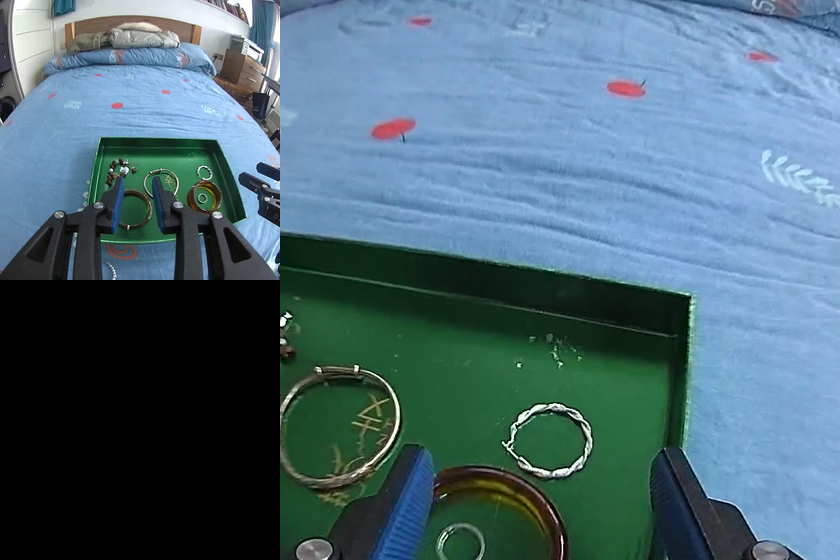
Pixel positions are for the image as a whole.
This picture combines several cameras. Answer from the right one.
Say the depth of the spot at (831, 186). Reply in plain English.
The depth is 41 centimeters.
Say the depth of the green tray @ (467, 281). Reply in plain English.
The depth is 28 centimeters.
Say the depth of the spot at (739, 201). Reply in plain English.
The depth is 38 centimeters.
Say the depth of the spot at (823, 286). Reply in plain English.
The depth is 31 centimeters.
Say the depth of the spot at (378, 3). Reply in plain English.
The depth is 88 centimeters.
Say the depth of the spot at (783, 214). Reply in plain English.
The depth is 37 centimeters.
camera distance: the spot at (563, 315) less than the spot at (603, 421)?
Nope
So how far is the green tray @ (467, 281) from the spot at (603, 421)? Reply in plain English.
~11 centimeters
